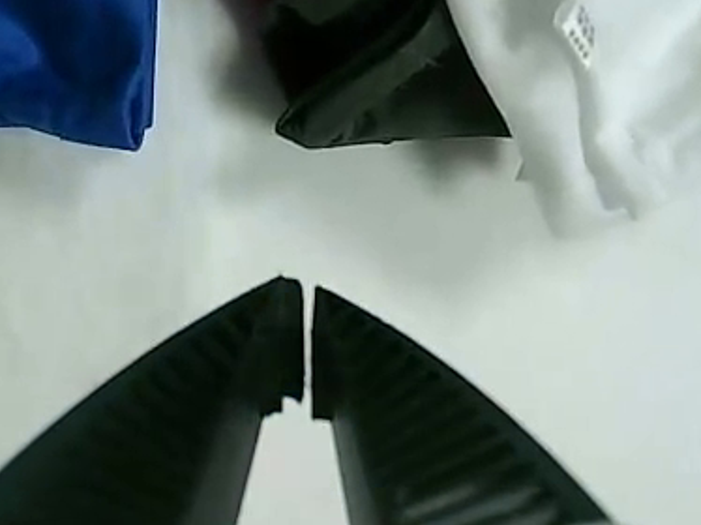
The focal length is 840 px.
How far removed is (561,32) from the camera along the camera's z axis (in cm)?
17.8

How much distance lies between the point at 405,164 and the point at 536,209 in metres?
0.044

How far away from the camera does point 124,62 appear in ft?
0.601

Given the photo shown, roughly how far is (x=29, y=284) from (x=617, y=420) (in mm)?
175

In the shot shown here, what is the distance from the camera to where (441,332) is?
24.5cm

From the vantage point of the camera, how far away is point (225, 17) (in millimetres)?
220

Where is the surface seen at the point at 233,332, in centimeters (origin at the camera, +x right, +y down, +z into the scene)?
(-1.7, 1.0, 12.5)

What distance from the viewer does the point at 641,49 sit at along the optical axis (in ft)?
0.637

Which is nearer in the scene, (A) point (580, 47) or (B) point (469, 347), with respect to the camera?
(A) point (580, 47)

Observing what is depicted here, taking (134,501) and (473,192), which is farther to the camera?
(473,192)

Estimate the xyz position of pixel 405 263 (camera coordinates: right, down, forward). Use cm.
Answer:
(1.6, 0.0, 24.0)

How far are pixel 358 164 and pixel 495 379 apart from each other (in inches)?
2.96

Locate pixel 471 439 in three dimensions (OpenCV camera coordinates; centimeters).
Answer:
(1.4, 2.1, 10.2)

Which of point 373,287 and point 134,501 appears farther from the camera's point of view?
point 373,287

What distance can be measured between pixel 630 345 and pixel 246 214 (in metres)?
0.127

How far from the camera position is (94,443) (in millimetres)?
99

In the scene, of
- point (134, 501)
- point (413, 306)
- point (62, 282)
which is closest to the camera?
point (134, 501)

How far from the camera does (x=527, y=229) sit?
253mm

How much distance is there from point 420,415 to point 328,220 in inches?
5.10

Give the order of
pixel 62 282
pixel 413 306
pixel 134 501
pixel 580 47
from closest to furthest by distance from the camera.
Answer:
pixel 134 501 → pixel 580 47 → pixel 62 282 → pixel 413 306

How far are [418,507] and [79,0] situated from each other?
5.55 inches

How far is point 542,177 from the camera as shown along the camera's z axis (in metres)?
0.204

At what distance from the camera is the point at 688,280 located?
0.272 m
